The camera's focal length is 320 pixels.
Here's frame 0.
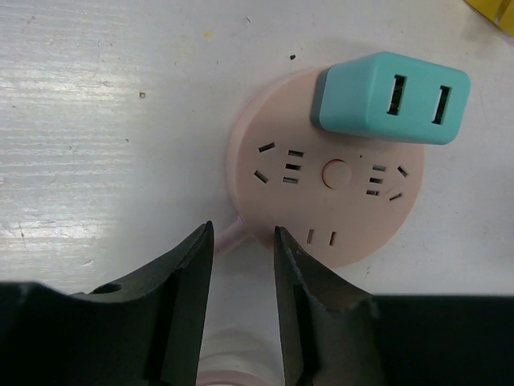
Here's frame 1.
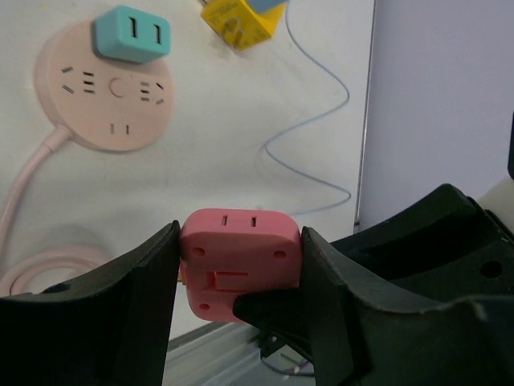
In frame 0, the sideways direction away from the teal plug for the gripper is left.
